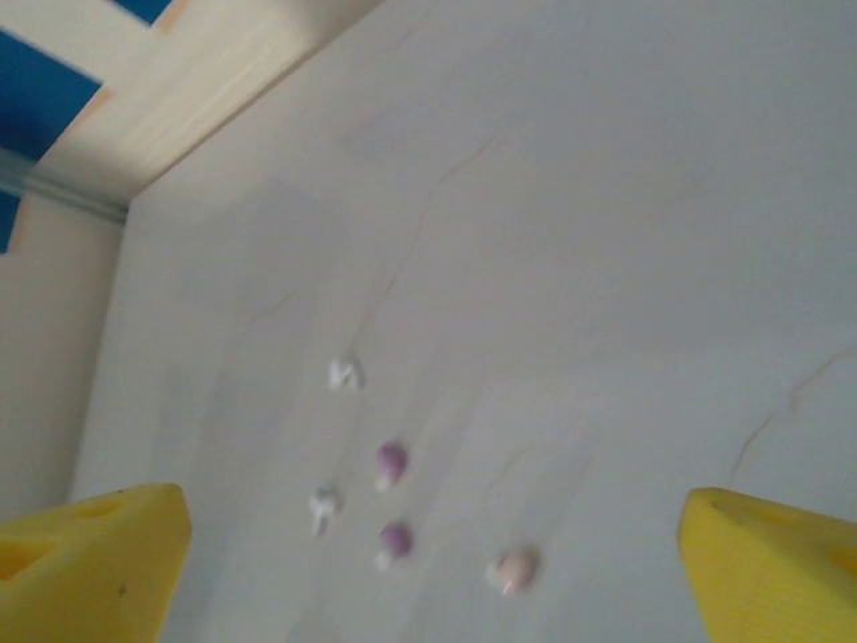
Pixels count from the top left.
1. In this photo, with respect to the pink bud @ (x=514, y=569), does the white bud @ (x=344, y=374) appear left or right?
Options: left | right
left
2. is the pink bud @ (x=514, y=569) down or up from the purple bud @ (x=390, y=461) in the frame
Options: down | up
down
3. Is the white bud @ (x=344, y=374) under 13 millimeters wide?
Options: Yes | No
No
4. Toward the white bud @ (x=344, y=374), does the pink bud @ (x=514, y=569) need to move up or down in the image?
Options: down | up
up
